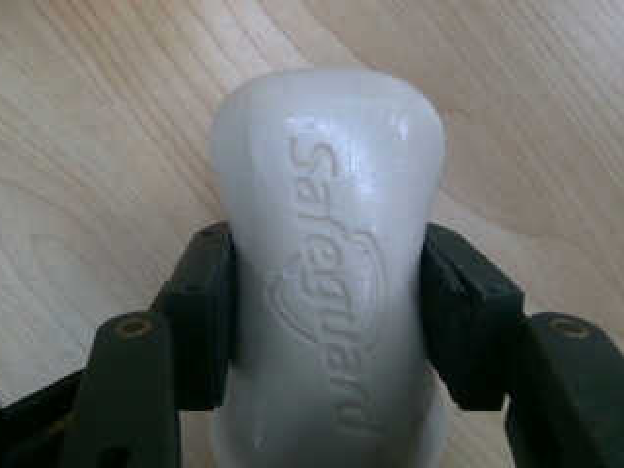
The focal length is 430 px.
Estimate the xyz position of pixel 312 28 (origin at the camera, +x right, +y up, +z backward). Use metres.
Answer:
(0.000, 0.066, -0.135)

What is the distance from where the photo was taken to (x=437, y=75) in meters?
0.139

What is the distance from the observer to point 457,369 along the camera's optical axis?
0.071m

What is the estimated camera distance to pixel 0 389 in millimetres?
123

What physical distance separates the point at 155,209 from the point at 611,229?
0.486 feet

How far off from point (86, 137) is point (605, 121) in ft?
0.551

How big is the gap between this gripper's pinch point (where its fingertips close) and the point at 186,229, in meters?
0.046

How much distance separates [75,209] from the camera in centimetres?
12.6

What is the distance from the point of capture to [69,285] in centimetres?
12.6

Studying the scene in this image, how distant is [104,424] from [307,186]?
42mm

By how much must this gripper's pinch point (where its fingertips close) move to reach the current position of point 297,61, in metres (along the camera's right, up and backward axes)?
(-0.008, 0.061, -0.021)

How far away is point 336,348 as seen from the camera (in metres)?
0.069

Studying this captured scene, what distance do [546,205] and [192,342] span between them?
0.411 feet

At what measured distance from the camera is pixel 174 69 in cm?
13.0

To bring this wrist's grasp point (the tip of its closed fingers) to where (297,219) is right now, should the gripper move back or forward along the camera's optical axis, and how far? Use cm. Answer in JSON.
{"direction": "back", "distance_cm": 4.4}

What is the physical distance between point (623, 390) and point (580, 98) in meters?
0.121

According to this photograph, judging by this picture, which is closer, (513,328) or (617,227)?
(513,328)

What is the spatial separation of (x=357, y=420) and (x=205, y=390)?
26 mm

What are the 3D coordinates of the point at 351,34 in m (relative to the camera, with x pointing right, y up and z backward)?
(0.013, 0.064, -0.136)

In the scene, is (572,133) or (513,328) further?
(572,133)

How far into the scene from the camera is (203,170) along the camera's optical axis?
13.1 cm

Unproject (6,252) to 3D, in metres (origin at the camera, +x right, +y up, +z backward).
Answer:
(-0.093, -0.006, -0.124)

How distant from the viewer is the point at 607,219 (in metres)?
0.144

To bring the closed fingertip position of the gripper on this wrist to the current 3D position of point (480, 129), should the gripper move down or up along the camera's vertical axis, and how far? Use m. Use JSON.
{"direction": "up", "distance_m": 0.040}
